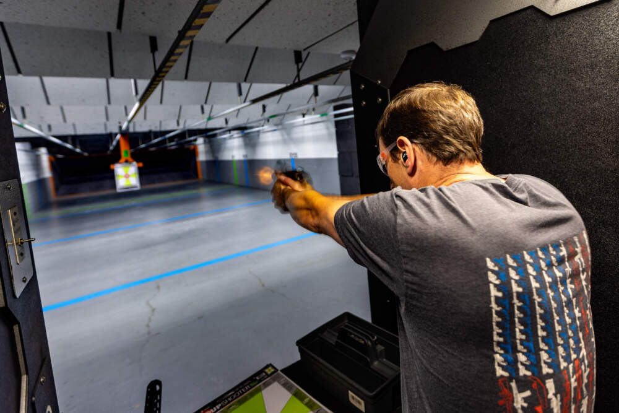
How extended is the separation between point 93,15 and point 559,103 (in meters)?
2.46

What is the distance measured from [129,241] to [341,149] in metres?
4.92

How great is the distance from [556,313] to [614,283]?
0.45m

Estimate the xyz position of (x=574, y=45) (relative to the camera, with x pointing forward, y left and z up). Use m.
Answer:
(0.90, -0.73, 0.44)

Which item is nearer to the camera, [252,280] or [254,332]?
[254,332]

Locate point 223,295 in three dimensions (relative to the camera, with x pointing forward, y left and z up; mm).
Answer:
(3477, 922, -945)

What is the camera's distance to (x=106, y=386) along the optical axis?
220cm

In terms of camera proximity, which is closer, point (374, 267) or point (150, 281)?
point (374, 267)

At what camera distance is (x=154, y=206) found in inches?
394

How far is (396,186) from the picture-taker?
103 centimetres

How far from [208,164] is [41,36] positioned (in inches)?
628

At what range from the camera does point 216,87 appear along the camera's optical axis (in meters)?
5.47

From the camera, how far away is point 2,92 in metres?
0.93

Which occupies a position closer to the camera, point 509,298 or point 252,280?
point 509,298

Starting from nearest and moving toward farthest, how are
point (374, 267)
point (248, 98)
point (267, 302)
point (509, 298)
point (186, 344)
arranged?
1. point (509, 298)
2. point (374, 267)
3. point (186, 344)
4. point (267, 302)
5. point (248, 98)

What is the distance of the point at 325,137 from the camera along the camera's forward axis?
28.5 feet

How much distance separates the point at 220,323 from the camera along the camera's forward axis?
289cm

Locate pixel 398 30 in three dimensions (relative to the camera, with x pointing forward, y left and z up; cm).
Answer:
(131, -36, 71)

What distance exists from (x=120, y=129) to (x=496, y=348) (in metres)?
11.0

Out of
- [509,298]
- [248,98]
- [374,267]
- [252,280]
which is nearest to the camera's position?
[509,298]

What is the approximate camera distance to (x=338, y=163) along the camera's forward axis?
8.09 m

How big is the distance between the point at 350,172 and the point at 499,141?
21.8 ft

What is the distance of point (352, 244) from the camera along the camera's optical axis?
0.83 metres
